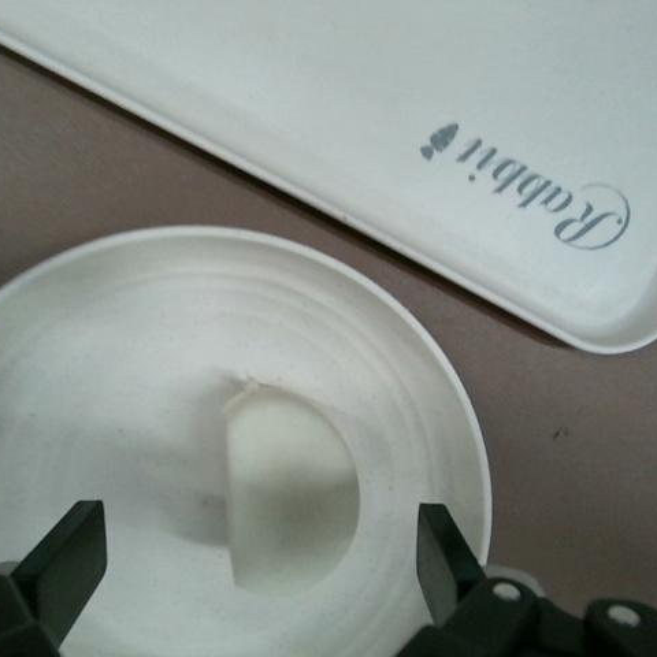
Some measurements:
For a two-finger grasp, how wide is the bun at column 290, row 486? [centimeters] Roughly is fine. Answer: 4 centimeters.
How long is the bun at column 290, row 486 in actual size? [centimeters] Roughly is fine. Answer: 7 centimeters.
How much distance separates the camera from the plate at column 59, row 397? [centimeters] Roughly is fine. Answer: 18 centimeters.
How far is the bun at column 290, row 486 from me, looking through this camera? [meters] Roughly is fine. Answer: 0.17 meters.
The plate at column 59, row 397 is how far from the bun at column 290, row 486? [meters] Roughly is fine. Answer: 0.08 meters.
